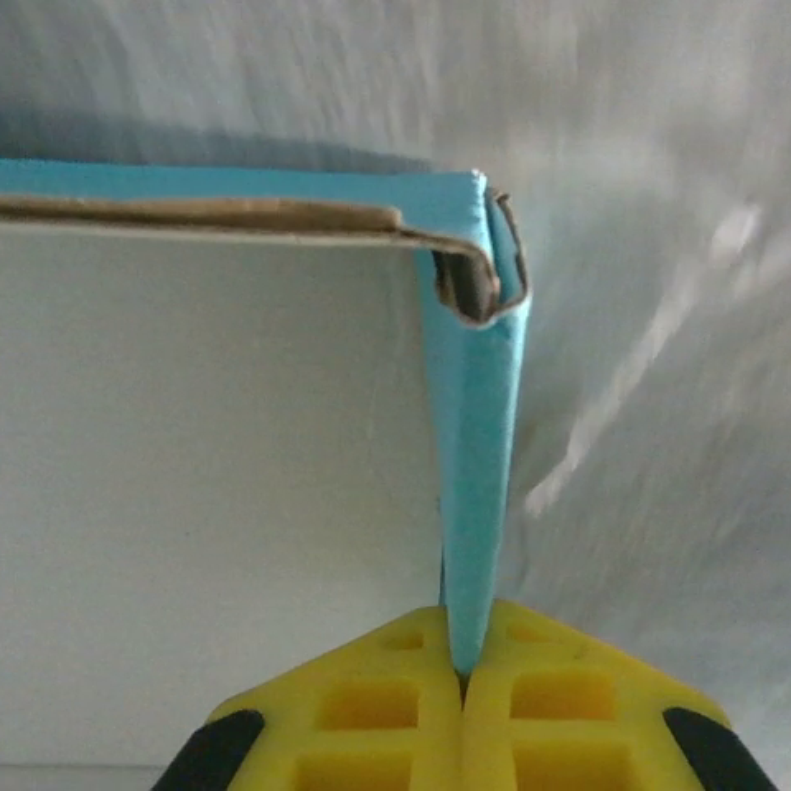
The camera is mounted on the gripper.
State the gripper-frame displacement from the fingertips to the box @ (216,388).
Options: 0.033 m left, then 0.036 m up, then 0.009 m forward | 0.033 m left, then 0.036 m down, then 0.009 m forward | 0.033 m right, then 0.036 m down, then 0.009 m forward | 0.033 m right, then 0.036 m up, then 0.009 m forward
0.033 m left, then 0.036 m up, then 0.009 m forward
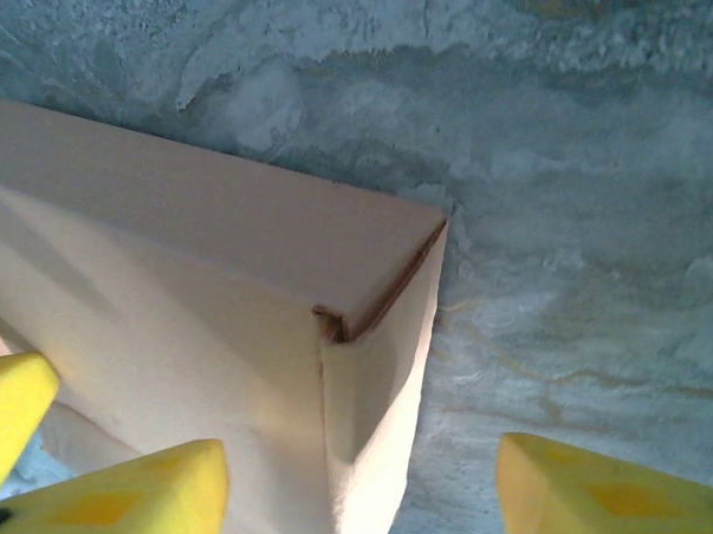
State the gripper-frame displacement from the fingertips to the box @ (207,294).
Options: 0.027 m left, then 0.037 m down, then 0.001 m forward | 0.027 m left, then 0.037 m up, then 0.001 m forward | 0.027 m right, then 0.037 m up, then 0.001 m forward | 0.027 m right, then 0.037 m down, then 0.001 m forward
0.027 m left, then 0.037 m up, then 0.001 m forward
